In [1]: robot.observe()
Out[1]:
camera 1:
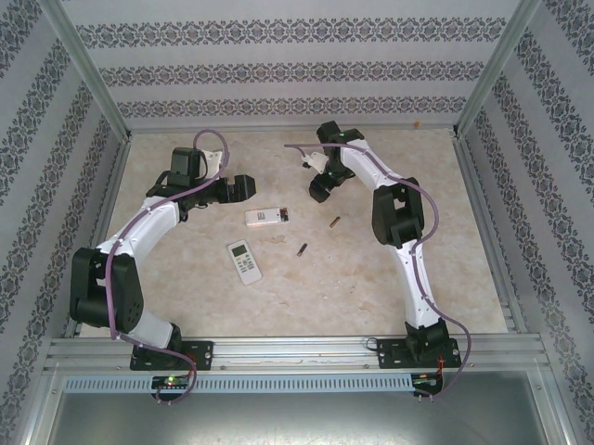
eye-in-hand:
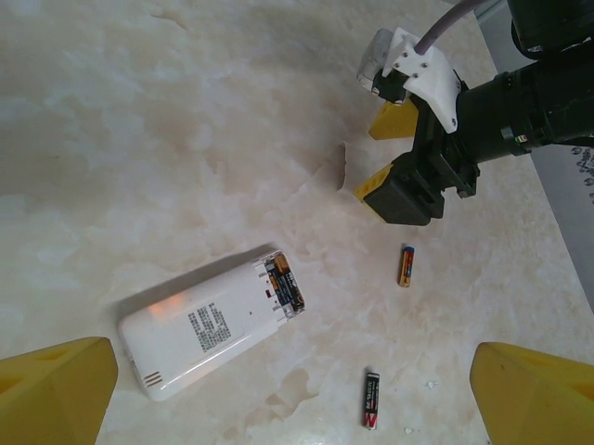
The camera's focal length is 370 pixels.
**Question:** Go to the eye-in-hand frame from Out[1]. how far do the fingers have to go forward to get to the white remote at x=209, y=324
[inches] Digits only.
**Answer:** 4.3

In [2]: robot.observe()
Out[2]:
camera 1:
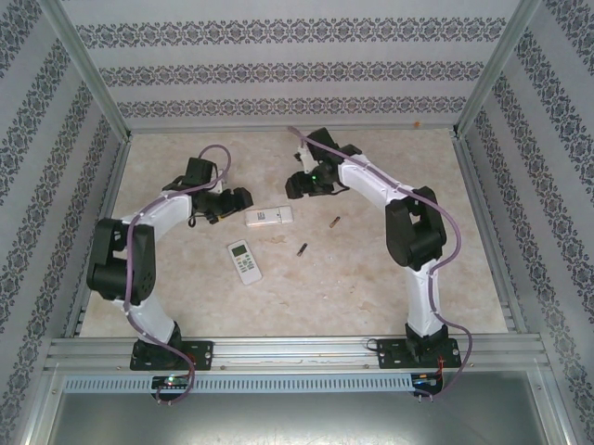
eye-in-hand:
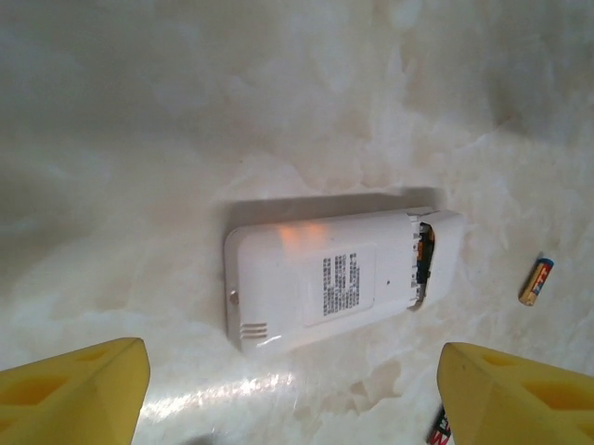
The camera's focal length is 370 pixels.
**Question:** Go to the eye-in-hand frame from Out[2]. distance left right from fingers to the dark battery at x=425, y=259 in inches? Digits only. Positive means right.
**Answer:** +2.7

